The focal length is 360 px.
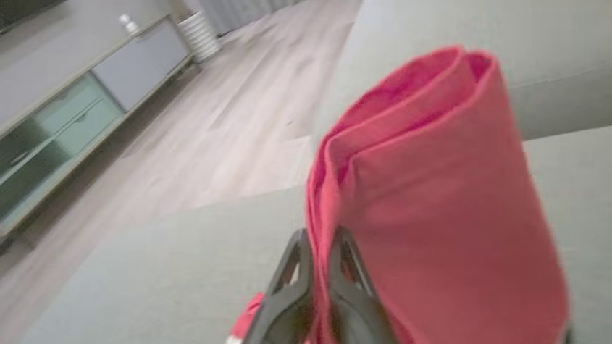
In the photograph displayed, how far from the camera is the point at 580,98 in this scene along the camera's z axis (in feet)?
1.533

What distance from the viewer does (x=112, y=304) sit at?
44.2 centimetres

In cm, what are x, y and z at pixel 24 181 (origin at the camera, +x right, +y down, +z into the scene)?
(-145.6, 4.9, 185.3)

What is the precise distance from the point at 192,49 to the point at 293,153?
2.203 metres

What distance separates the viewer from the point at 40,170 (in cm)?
193.1

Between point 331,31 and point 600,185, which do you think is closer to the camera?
point 600,185

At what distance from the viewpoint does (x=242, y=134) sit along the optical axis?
5.601 ft

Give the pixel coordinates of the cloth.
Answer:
(446, 224)

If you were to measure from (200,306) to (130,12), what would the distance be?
10.884 ft

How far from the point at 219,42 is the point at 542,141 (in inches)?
152.10

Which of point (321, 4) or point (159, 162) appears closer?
point (159, 162)

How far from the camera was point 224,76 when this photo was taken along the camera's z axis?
106.31 inches

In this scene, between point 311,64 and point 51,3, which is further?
point 51,3

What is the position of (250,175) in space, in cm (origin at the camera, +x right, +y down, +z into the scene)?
(-21.1, 1.5, 136.3)

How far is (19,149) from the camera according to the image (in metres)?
1.877

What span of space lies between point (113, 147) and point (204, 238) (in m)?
2.427

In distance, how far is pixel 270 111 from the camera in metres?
1.773

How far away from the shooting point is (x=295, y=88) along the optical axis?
1.855m
